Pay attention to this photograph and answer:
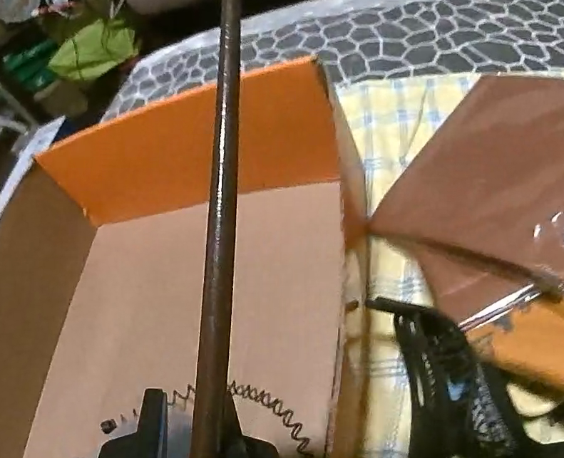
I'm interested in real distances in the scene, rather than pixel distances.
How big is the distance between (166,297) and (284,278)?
8.6 centimetres

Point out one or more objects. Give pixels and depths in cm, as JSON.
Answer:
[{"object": "box", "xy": [180, 143], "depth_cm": 28.4}]

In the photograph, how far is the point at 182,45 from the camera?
0.543 m

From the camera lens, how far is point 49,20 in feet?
3.655

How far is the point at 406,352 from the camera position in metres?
0.180

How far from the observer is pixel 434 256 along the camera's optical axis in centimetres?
21.6

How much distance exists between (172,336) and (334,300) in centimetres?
10.8

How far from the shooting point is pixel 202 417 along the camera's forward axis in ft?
0.286

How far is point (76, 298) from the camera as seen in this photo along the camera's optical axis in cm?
32.4

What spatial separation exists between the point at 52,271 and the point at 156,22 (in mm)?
929

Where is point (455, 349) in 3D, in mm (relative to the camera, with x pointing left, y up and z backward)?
(-74, -47, -169)

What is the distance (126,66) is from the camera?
4.039 ft

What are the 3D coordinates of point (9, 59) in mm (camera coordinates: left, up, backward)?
(1036, 730, -1425)

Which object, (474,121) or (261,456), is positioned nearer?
(261,456)

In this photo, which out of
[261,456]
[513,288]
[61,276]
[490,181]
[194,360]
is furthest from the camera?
[61,276]

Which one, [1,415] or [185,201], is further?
[185,201]

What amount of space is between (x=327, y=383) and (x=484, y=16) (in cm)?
37.5

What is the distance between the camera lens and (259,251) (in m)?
0.285
